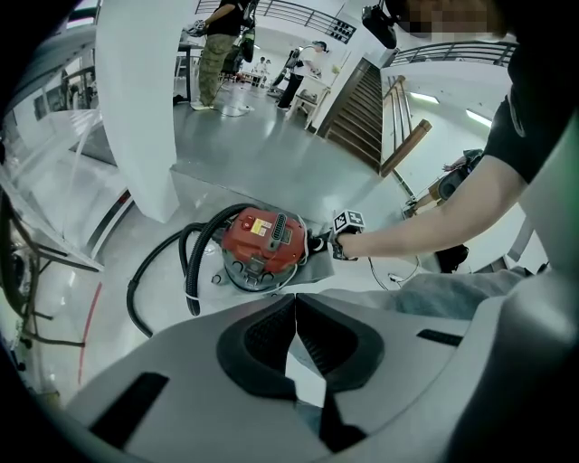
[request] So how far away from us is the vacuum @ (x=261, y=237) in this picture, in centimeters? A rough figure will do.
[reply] 44 cm or so.
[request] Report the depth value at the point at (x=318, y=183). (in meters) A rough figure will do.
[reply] 1.03 m or so.
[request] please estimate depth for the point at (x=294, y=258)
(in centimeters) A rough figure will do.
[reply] It's 46 cm away.
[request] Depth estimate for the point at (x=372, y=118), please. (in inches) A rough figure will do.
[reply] Maybe 82 in.
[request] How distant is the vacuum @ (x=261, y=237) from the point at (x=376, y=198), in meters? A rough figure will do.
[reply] About 1.52 m, straight-line.
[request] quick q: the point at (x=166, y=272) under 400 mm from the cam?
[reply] no
